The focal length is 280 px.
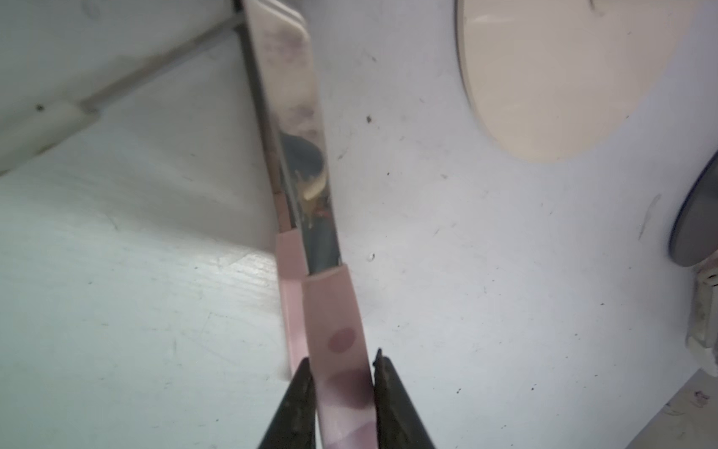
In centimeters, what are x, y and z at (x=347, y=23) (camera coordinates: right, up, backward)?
(-0.4, 6.1, -8.9)

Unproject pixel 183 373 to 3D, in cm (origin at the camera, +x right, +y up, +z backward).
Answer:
(-7.6, -6.0, -12.2)

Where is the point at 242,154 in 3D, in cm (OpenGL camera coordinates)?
(-4.0, 2.2, -9.4)

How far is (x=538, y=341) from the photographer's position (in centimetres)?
24.0

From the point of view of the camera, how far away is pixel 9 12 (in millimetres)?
61

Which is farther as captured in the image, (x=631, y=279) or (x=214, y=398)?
(x=631, y=279)

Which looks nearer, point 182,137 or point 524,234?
point 182,137

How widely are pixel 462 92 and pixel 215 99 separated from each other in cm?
9.3

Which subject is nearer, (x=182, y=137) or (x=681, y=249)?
(x=182, y=137)

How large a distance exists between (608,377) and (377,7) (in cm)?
44.5

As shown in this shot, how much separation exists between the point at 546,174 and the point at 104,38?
0.624 feet

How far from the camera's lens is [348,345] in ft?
0.262

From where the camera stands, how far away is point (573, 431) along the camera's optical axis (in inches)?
15.30

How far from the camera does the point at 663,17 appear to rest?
13.8 centimetres

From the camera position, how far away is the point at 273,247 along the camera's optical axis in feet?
0.370

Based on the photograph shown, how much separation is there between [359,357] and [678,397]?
860 mm

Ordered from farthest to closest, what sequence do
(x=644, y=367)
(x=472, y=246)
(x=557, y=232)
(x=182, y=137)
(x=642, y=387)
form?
(x=642, y=387) > (x=644, y=367) > (x=557, y=232) > (x=472, y=246) > (x=182, y=137)

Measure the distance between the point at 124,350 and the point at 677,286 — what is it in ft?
1.512

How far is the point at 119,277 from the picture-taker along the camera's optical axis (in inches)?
3.75

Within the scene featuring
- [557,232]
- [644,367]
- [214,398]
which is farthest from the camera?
[644,367]

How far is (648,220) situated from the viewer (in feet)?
0.734

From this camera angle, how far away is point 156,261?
0.098 metres

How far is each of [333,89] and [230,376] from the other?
12.6 centimetres
